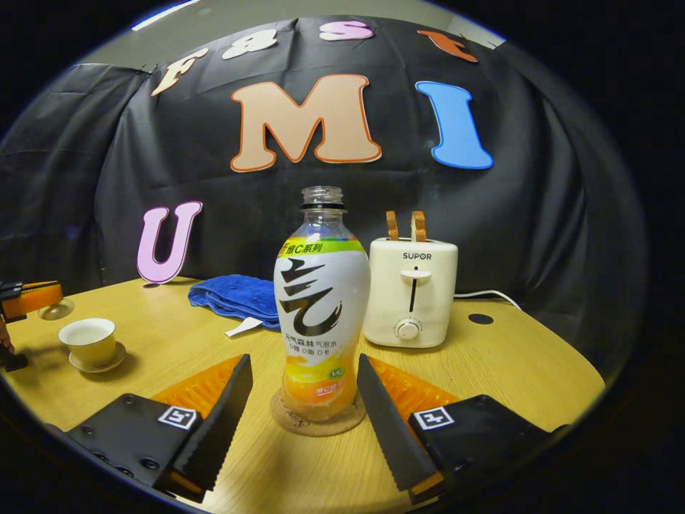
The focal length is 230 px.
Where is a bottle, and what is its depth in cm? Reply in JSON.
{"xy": [323, 261], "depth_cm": 12.1}
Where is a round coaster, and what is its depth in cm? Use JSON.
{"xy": [317, 429], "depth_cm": 14.8}
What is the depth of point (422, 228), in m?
0.338
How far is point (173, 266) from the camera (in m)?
0.641
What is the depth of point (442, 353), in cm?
26.1
